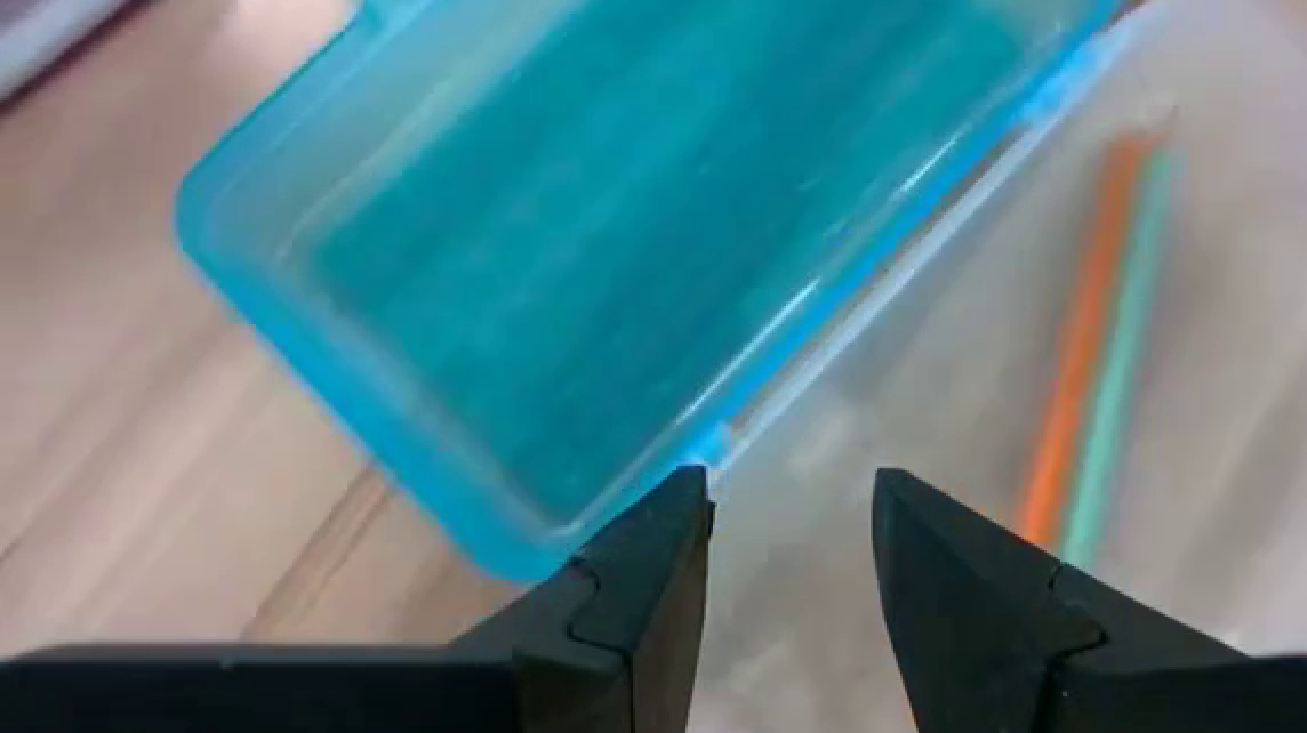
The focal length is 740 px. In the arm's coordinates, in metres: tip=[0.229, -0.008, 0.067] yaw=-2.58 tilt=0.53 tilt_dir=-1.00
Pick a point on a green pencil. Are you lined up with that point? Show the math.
Green pencil: at (1113, 382)
Where the gripper would land: (776, 507)
Error right in the picture ~ 0.095 m
Error up in the picture ~ 0.034 m
Picture right, in the arm's axes = (cos(yaw), sin(yaw)) = (cos(-2.58), sin(-2.58)) = (-0.846, -0.533)
Picture up, in the arm's axes = (-sin(yaw), cos(yaw)) = (0.533, -0.846)
Move = error right * picture right + error up * picture up = 0.095 * (-0.846, -0.533) + 0.034 * (0.533, -0.846) = (-0.062, -0.079) m
Target = tip + move = (0.229, -0.008) + (-0.062, -0.079) = (0.167, -0.087) m
Distance to move = sqrt((-0.062)**2 + (-0.079)**2) = 0.100 m
Lined up (within 0.02 m)? 0.100 >= 0.02, so no
